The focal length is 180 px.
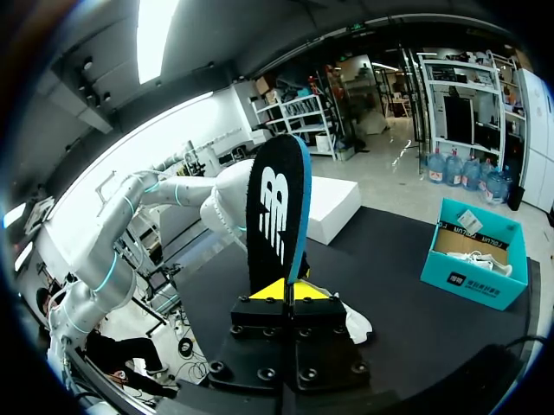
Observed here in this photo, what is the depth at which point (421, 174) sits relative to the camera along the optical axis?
7.282ft

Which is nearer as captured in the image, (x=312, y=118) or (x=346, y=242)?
(x=346, y=242)

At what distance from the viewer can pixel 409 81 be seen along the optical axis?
5.444 feet

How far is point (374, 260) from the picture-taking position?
611mm

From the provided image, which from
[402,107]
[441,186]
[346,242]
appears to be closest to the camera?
[346,242]

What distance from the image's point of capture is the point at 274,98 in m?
3.94

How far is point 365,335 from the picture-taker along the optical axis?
366mm

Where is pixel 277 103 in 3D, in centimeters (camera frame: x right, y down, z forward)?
(-30.3, -262.8, 379.5)

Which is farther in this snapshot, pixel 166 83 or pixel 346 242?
pixel 166 83

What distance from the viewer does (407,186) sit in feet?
6.96

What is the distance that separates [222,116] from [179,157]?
3.65 meters

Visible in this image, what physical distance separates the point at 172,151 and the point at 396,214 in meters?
1.76

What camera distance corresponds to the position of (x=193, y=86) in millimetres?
3345

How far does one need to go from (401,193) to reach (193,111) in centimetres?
488.5

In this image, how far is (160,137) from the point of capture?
3.35 meters

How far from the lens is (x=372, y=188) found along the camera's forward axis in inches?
93.33

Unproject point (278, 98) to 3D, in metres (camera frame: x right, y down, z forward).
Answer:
(-0.268, -2.616, 3.553)

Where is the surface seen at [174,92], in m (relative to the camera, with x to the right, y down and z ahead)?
(-2.892, -3.024, 3.104)

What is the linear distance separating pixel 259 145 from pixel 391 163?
2.54 metres

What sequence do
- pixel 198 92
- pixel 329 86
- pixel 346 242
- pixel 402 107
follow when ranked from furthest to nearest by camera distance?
pixel 402 107, pixel 198 92, pixel 329 86, pixel 346 242

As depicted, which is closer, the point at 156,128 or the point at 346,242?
the point at 346,242

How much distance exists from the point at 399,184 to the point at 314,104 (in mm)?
2209

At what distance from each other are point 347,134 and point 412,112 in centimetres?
162.5
